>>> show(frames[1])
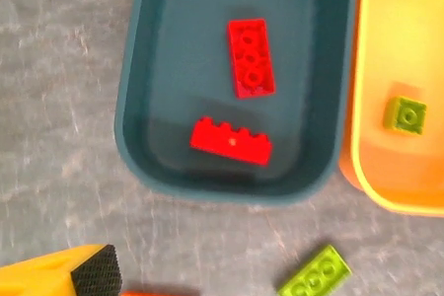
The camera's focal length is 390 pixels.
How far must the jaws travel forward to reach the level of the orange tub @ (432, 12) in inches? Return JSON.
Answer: {"value_in": 13}
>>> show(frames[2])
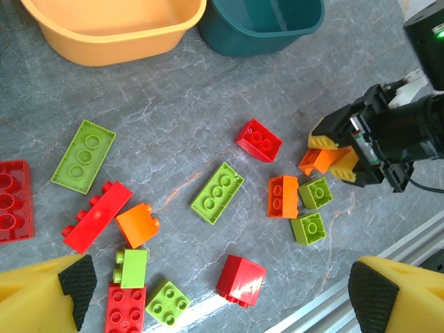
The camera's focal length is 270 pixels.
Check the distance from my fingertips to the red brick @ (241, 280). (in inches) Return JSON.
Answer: {"value_in": 8}
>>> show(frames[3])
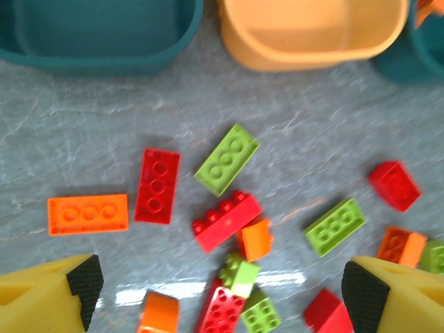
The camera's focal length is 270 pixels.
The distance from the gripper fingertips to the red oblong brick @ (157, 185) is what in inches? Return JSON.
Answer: {"value_in": 6}
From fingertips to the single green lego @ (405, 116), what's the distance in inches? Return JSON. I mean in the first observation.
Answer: {"value_in": 12}
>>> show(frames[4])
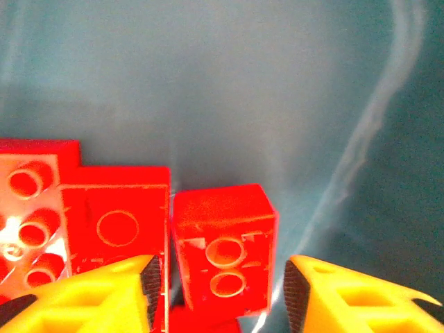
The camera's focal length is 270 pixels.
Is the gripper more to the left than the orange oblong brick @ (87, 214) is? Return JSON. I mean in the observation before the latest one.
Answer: {"value": false}
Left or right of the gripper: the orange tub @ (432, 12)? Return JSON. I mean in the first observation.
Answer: {"value": "right"}
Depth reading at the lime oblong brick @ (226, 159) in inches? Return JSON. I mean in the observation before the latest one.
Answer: {"value_in": 10}
